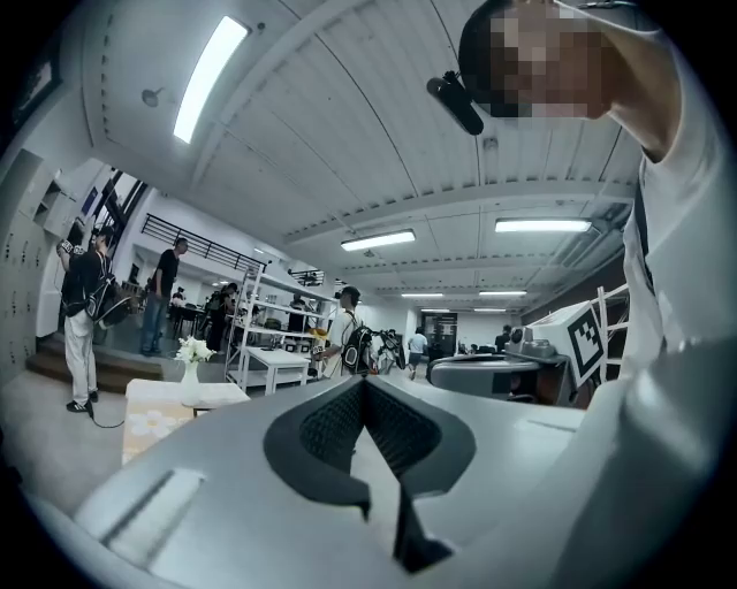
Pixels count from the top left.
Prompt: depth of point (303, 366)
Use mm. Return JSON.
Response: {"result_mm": 2072}

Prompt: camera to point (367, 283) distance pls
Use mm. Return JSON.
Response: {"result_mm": 4848}

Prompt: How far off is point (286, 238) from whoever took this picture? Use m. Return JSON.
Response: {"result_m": 3.242}

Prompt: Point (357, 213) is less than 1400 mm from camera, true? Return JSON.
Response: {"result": false}

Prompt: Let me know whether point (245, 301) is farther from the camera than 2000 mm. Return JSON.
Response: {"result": true}

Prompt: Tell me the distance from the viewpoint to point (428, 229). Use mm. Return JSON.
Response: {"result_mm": 2569}

